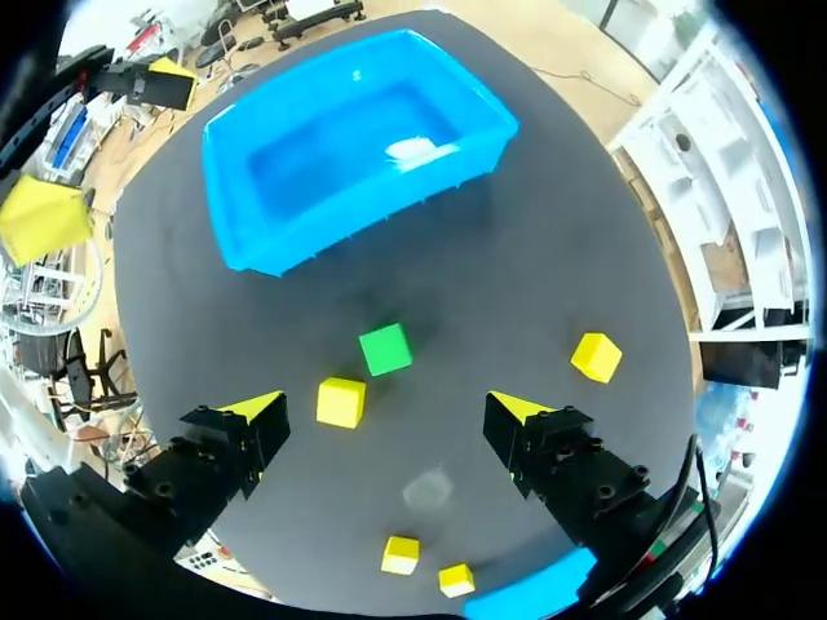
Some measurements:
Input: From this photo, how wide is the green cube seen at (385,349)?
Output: Around 3.0 centimeters
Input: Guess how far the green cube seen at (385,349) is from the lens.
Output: Around 18.7 centimeters
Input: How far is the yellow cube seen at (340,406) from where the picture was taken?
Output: Around 18.3 centimeters
